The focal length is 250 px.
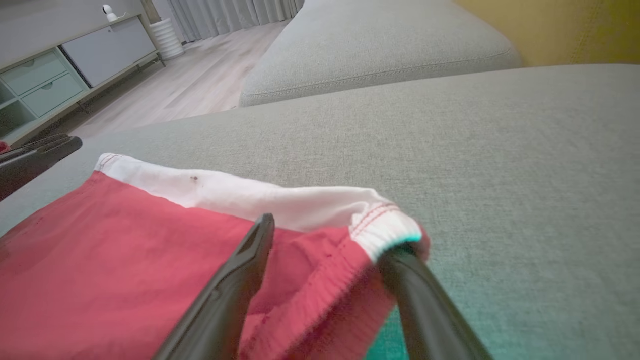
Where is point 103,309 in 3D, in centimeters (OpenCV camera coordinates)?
(-11.6, 6.9, 12.3)

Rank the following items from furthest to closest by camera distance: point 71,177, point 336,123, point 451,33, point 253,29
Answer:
point 253,29
point 451,33
point 71,177
point 336,123

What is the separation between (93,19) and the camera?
228.6 centimetres

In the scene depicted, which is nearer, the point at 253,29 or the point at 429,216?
the point at 429,216

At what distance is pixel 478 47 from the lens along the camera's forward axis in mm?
437

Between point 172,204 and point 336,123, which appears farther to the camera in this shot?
point 336,123

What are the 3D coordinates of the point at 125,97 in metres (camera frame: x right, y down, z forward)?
(-1.660, -0.705, 2.118)

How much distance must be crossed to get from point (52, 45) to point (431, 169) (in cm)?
257.3

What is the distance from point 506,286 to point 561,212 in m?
0.059

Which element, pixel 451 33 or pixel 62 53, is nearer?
pixel 451 33

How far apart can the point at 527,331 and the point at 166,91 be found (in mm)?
2356

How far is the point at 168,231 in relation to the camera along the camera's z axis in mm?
151

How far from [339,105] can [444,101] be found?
0.346ft

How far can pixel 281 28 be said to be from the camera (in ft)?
9.402

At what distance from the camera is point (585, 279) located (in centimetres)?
10.3

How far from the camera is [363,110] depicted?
0.258m

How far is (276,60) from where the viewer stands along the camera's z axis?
1.817ft

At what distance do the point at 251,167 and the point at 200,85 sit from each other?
1.943m

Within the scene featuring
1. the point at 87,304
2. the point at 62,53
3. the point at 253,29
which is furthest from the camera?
the point at 253,29

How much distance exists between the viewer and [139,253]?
146 millimetres

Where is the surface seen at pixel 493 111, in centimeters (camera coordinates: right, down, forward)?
(14.8, -5.8, 21.3)

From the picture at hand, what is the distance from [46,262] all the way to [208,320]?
0.195 m

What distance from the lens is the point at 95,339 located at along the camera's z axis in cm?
10.7
